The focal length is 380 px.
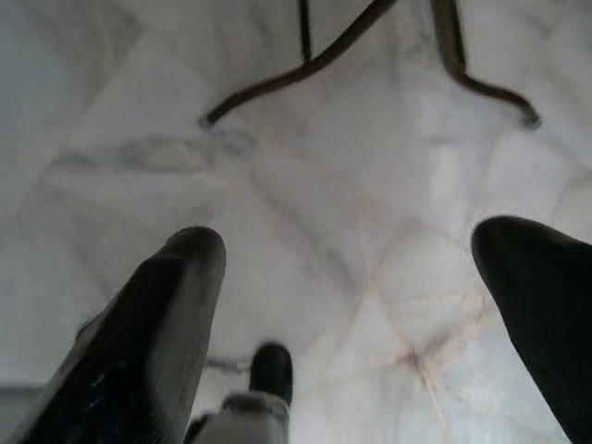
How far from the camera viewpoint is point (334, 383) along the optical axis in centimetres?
63.4

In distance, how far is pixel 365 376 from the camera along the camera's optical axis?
2.089 ft

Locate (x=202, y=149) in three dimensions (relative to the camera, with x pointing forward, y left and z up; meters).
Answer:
(0.713, 0.180, 0.136)

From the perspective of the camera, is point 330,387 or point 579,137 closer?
point 330,387

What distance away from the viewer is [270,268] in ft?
2.19

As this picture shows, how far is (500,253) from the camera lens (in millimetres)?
91

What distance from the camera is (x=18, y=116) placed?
82.1 centimetres

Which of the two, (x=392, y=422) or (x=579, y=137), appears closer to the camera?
(x=392, y=422)

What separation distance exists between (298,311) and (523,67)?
2.378 ft

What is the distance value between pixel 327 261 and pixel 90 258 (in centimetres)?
42.9

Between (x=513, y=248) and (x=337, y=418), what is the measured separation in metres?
0.63

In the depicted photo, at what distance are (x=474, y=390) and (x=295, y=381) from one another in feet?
1.01

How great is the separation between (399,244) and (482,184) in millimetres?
208

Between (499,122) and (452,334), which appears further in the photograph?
(499,122)

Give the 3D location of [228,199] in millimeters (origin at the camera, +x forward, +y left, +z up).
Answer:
(690, 126, 39)

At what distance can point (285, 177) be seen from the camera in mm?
700

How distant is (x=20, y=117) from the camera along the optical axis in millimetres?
819

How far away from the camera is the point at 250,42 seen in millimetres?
797

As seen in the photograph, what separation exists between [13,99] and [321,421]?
934 millimetres

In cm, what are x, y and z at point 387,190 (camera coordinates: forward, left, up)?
(70.1, -17.1, 5.7)

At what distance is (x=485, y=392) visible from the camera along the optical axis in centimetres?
63.7
